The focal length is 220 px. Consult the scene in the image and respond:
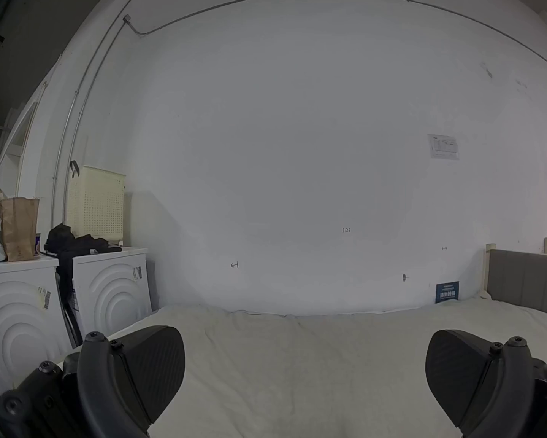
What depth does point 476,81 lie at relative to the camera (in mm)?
944

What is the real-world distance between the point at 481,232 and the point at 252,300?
1.515 metres

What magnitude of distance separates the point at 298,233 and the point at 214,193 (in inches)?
22.45

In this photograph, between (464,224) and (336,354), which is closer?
(336,354)

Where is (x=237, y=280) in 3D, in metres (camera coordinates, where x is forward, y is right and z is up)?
(1.244, -0.222, -0.358)

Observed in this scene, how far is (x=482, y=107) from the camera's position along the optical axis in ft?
3.080

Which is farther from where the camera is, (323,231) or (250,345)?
(323,231)

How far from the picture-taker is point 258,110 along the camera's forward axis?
4.183 feet

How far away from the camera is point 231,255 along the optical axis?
1.260 metres

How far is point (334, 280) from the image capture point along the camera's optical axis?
1.125 m

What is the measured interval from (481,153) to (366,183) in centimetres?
91.6

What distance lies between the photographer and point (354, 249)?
1.114m

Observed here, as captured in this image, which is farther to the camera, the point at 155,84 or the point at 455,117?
the point at 155,84

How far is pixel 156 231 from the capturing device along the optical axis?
1.396 meters

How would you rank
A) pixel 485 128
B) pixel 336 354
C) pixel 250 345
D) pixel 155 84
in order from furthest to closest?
pixel 155 84 → pixel 485 128 → pixel 250 345 → pixel 336 354

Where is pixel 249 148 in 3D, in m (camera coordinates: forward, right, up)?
(1.272, -0.155, 0.422)

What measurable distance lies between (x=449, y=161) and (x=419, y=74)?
26.92 inches

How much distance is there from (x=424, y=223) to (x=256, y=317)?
3.523 feet

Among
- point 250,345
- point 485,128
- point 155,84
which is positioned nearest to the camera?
point 250,345

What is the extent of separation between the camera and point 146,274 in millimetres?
1239

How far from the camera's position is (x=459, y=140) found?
0.994m

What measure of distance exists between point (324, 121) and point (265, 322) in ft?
3.813

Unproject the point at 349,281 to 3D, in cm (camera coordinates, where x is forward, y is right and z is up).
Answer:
(110.9, 41.2, -34.4)
